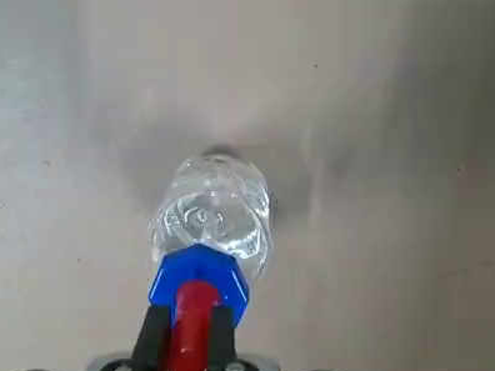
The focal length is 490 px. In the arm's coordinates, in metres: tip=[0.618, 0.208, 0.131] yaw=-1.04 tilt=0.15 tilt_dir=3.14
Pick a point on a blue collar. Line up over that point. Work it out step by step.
Blue collar: pixel (200, 270)
Going straight down, the gripper lands at: (192, 330)
Gap right in the image ≈ 0.000 m
Gap up in the image ≈ 0.010 m
Image right, in the arm's axes = (cos(yaw), sin(yaw)) = (cos(-1.04), sin(-1.04)) = (0.506, -0.862)
Image up, in the arm's axes = (-sin(yaw), cos(yaw)) = (0.862, 0.506)
Move = gap right * image right + gap up * image up = 0.000 * (0.506, -0.862) + 0.010 * (0.862, 0.506) = (0.009, 0.005) m
New position = tip + move = (0.618, 0.208) + (0.009, 0.005) = (0.627, 0.213) m
Length of the move = sqrt(0.009^2 + 0.005^2) = 0.010 m
Lined up to begin with (within 0.02 m)? 0.010 < 0.02, so yes
